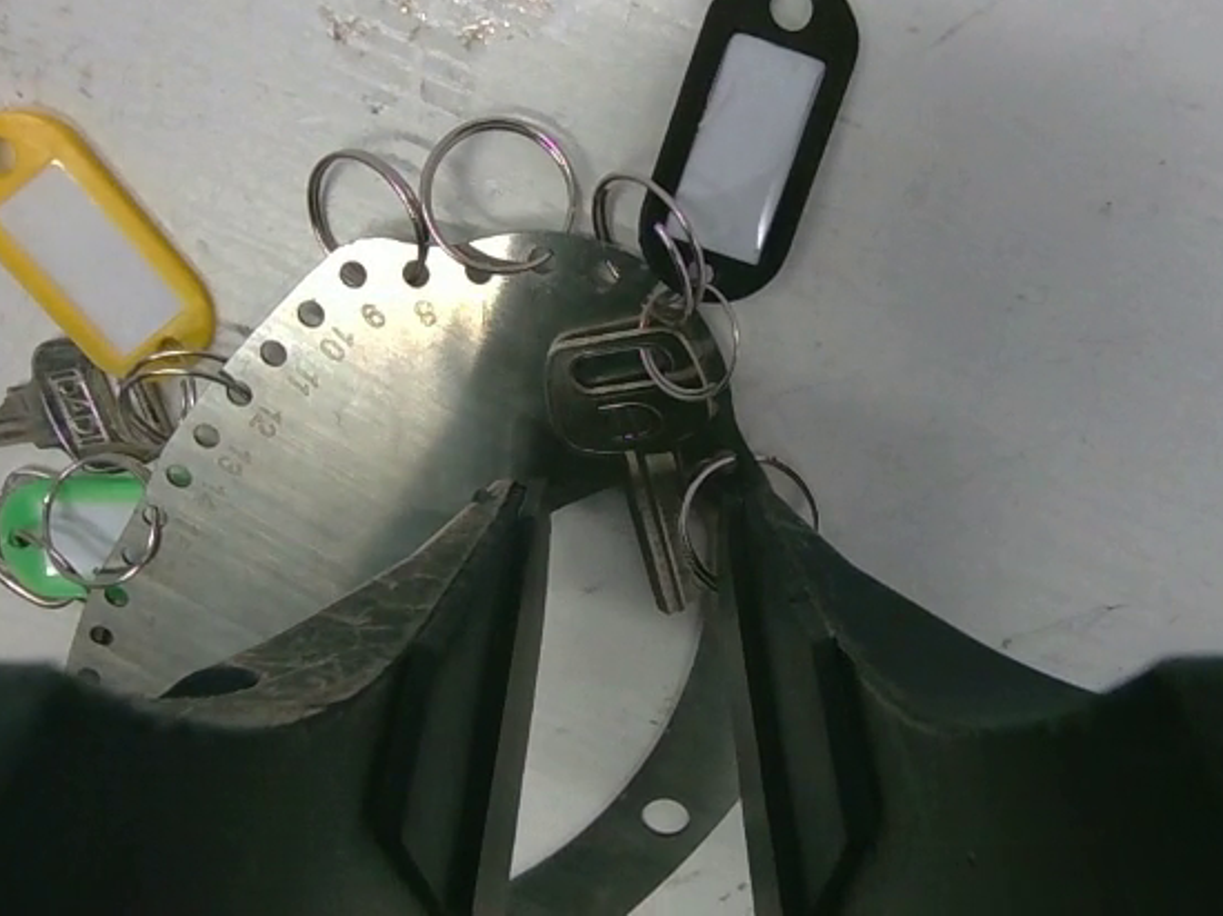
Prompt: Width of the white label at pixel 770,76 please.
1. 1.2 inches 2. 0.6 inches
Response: 2

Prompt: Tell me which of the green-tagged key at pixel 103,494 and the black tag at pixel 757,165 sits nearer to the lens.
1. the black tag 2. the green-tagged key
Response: 1

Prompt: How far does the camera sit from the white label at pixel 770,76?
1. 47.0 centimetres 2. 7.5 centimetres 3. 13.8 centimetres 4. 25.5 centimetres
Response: 3

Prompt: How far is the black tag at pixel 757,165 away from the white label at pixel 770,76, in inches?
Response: 0.5 inches

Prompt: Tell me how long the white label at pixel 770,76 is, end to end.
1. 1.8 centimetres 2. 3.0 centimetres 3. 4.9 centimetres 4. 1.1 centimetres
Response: 2

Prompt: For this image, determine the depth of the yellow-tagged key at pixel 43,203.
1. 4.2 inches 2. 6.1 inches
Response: 2

